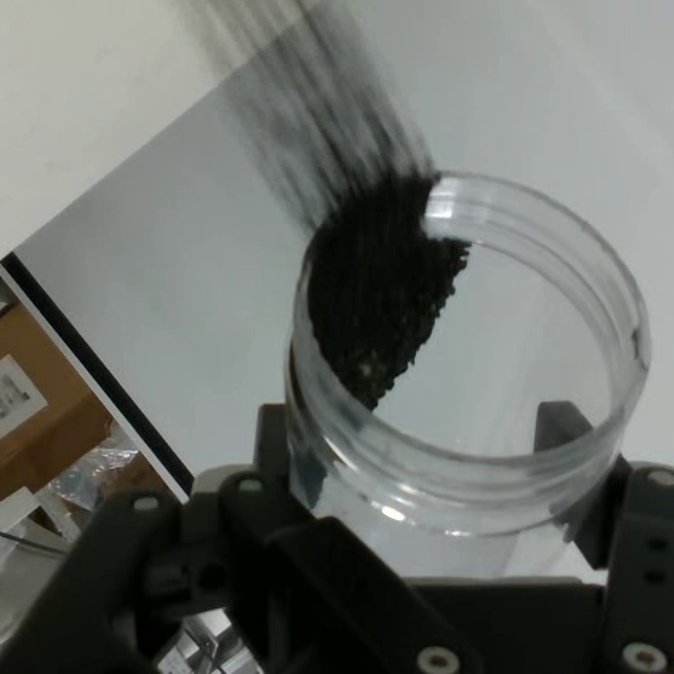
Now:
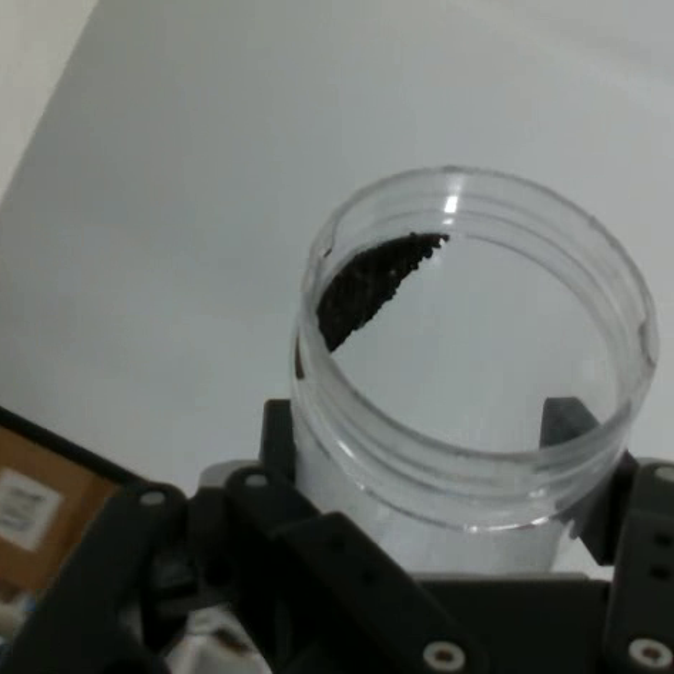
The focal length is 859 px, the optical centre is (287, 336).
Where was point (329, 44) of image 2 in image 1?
[498, 116]
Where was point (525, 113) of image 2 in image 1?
[643, 259]
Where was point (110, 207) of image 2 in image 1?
[227, 167]
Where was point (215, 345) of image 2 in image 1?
[261, 336]
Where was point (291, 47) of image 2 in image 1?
[462, 102]
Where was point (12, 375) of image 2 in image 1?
[62, 276]
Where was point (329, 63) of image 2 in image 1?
[490, 132]
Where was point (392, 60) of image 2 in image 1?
[547, 157]
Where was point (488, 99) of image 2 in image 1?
[616, 231]
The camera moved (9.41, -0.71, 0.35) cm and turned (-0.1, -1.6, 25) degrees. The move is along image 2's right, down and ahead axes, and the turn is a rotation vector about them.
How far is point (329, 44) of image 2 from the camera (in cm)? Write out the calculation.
Same point in image 1: (498, 116)
Lens distortion: small
Without the rotation = (498, 116) rotated by (0.1, 1.6, -25) degrees = (409, 39)
Disparity in x = 409 − 329 = 80 px
Pixels from centre = 409 − 287 = 122 px
Depth = (focal length × move right − pixels from centre × move ahead) / disparity = (859 × 9.41 − 122 × 0.35) / 80 = (8083.19 − 42.7) / 80 = 8040.49 / 80 = 100.5 cm
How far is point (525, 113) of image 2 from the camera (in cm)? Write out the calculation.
Same point in image 1: (643, 259)
Lens distortion: small
Without the rotation = (643, 259) rotated by (0.1, 1.6, -25) degrees = (603, 107)
Disparity in x = 603 − 525 = 78 px
Pixels from centre = 603 − 287 = 316 px
Depth = (focal length × move right − pixels from centre × move ahead) / disparity = (859 × 9.41 − 316 × 0.35) / 78 = (8083.19 − 110.6) / 78 = 7972.59 / 78 = 102.2 cm
